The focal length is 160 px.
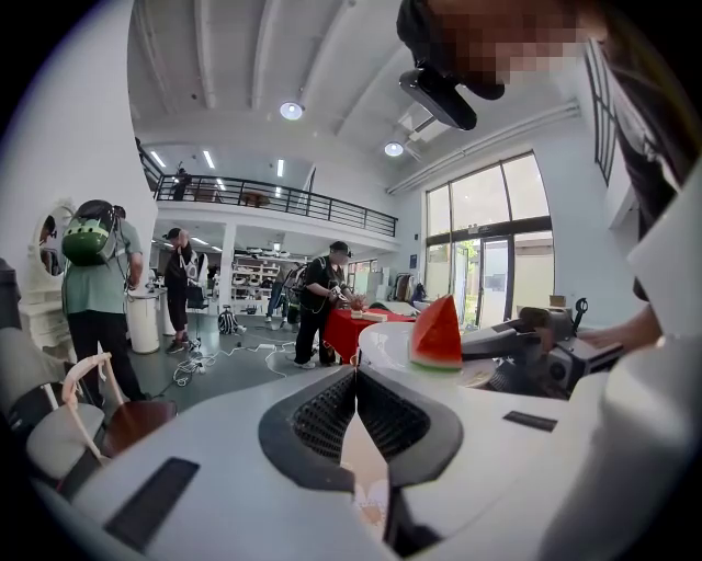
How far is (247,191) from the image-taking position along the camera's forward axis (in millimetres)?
3871

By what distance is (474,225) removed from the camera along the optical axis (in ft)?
12.166

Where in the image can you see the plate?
(385, 343)

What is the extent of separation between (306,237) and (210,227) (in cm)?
272.7

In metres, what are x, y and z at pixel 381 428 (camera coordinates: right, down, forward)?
(0.016, 0.084, 0.077)

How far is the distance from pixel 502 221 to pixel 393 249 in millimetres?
3341

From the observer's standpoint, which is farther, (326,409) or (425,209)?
(425,209)

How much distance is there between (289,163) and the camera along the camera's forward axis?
14.271 feet

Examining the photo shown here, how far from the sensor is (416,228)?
16.357 feet

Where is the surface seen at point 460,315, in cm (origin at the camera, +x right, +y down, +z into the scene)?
(296.1, 85.8, 408.2)

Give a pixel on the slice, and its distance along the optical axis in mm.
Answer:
(436, 334), 145 mm

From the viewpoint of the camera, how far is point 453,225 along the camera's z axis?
4.244m

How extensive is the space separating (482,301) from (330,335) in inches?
153.31

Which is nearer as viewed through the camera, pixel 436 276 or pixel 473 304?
pixel 473 304

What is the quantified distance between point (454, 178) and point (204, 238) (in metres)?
7.933

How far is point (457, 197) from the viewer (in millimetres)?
4101

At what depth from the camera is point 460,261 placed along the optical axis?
13.800 ft

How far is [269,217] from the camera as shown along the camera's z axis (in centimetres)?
391.1

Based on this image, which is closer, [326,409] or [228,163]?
[326,409]
